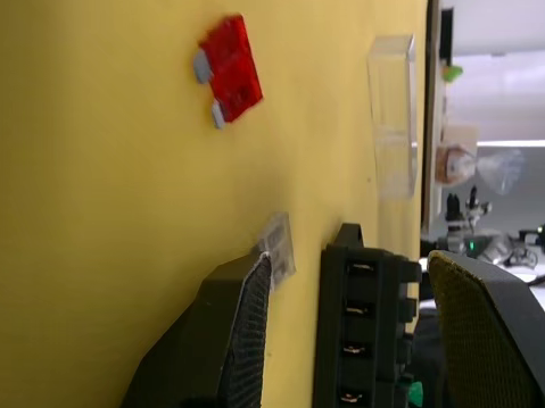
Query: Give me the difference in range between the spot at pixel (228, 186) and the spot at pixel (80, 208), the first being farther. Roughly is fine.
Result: 0.04 meters
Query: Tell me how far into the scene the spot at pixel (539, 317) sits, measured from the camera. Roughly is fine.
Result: 0.06 meters
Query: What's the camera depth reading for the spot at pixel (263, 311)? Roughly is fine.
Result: 0.09 meters
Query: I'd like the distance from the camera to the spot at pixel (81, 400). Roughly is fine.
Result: 0.06 meters
